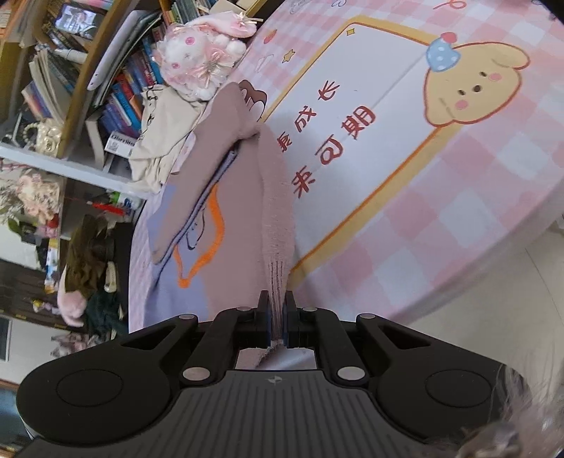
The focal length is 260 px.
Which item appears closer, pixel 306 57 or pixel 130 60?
pixel 306 57

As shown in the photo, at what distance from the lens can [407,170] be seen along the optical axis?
5.88 inches

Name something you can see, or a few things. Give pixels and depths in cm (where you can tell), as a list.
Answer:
- sweater [232,197]
- cartoon puppy [472,92]: 11.5 cm

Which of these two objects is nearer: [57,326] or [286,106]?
[286,106]

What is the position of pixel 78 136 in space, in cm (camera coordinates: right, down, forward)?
(-61.3, -31.1, 62.4)

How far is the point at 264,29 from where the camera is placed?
1.374 feet

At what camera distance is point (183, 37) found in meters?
0.384

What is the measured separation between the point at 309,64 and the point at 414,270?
258 mm

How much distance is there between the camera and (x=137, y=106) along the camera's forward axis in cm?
58.6

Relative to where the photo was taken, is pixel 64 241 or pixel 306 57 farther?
pixel 64 241

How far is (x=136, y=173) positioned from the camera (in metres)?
0.642

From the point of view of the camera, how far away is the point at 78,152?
627mm

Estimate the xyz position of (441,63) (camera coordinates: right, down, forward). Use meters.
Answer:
(0.126, -0.128, 0.134)

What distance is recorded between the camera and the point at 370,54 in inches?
7.53

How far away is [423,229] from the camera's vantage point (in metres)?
0.135

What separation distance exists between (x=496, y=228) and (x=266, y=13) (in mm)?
601

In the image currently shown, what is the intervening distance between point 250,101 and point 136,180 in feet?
1.500

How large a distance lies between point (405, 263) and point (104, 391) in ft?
0.498
